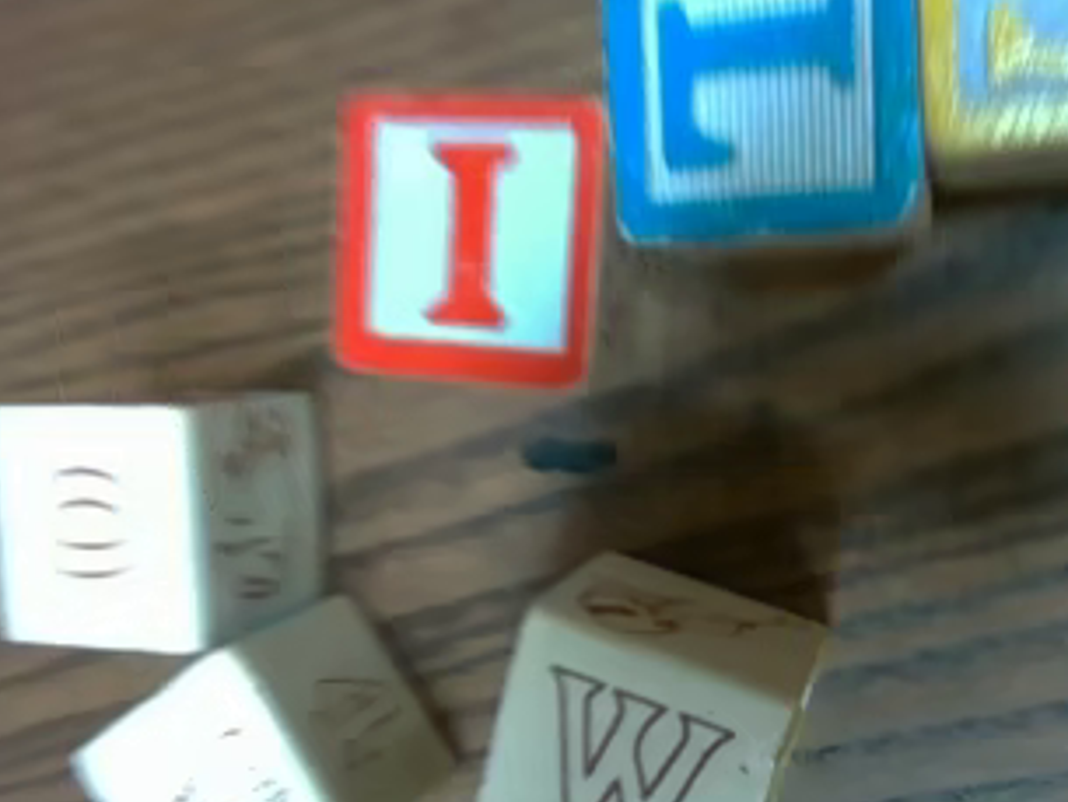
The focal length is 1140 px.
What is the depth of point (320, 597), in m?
0.16
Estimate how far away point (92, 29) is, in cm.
16.7
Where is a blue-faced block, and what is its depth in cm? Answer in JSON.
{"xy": [765, 71], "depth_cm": 10.8}
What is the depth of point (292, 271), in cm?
16.1
